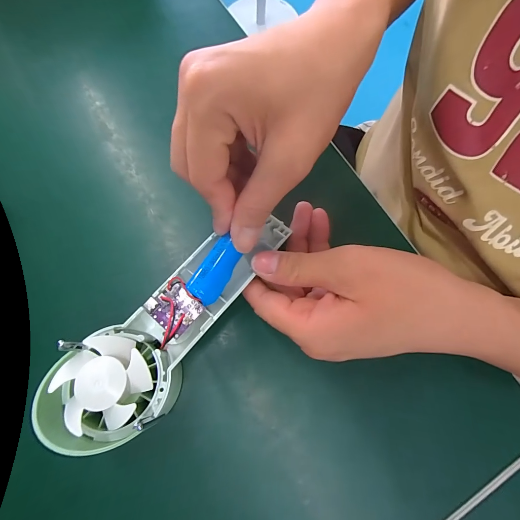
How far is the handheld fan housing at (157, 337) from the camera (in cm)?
17.9
